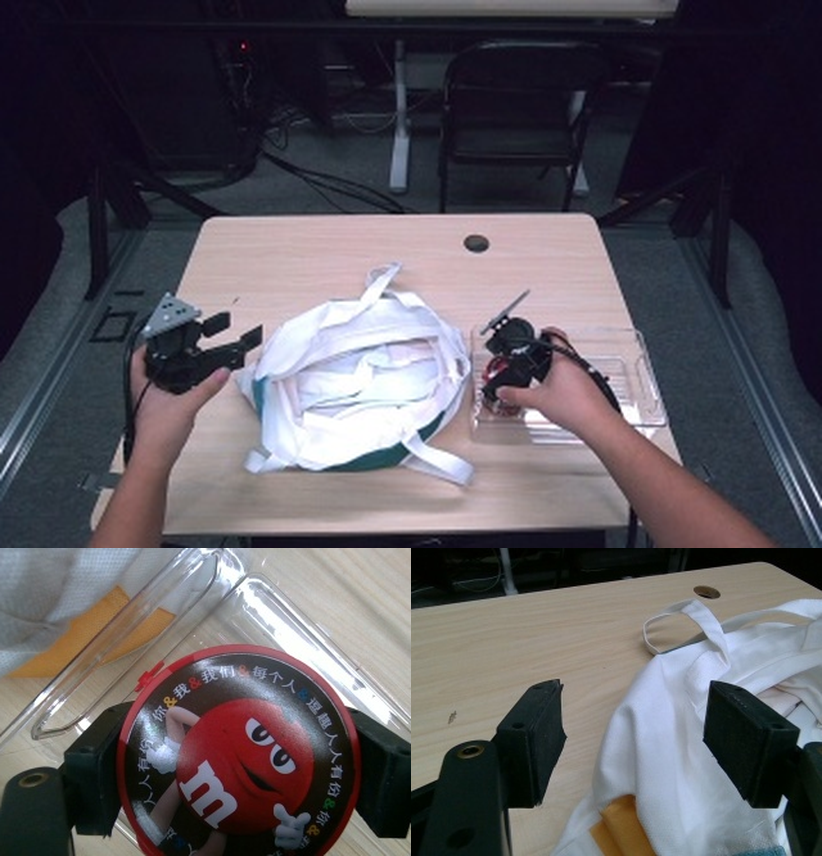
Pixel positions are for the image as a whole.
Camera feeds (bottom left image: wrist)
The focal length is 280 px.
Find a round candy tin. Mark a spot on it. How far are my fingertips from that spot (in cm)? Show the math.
Where the fingertips would meet: at (225, 717), depth ≈ 11.2 cm
Round candy tin: at (238, 748), depth ≈ 6.6 cm
Ahead = object depth − fingertip depth = 6.6 − 11.2 = -4.6 cm
Right of the fingertips ≈ -0.1 cm
Down from the fingertips ≈ 0.5 cm
Straight-line distance = √(ahead² + right² + down²) = √((-4.6)² + (-0.1)² + 0.5²) = 4.6 cm
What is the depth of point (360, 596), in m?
0.15
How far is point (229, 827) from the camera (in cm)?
6.8
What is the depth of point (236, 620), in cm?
15.3
